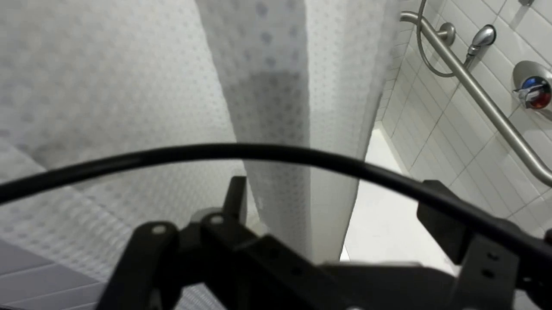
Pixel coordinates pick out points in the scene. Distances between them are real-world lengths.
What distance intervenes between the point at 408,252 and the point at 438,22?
1215mm

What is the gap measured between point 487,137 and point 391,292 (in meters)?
1.334

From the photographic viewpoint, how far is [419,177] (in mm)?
1852

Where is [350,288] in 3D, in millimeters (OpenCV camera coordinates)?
(19, 35, 82)

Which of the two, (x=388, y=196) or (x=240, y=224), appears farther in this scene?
(x=388, y=196)

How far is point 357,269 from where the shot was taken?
9.4 cm

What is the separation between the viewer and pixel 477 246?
0.311ft

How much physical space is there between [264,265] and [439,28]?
1.446m

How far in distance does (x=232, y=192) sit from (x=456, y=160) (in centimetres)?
153.7

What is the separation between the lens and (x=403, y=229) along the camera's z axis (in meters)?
1.870

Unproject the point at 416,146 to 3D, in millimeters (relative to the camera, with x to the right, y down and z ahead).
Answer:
(791, -51, 1789)

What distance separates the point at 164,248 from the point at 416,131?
1846 mm

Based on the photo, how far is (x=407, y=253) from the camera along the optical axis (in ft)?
5.890

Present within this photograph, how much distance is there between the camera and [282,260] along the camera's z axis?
8.6 cm

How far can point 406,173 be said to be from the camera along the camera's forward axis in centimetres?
201.1

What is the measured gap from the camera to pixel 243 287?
0.095 metres

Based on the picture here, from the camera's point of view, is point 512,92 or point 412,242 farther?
point 412,242

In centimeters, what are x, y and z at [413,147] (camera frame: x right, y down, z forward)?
(79.4, -4.2, 183.4)

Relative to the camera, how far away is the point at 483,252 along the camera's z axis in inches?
3.62

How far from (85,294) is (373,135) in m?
2.127

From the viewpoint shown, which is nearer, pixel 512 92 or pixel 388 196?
pixel 512 92

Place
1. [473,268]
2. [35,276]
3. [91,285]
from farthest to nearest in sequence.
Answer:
1. [91,285]
2. [35,276]
3. [473,268]

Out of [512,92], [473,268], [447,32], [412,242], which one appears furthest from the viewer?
[412,242]
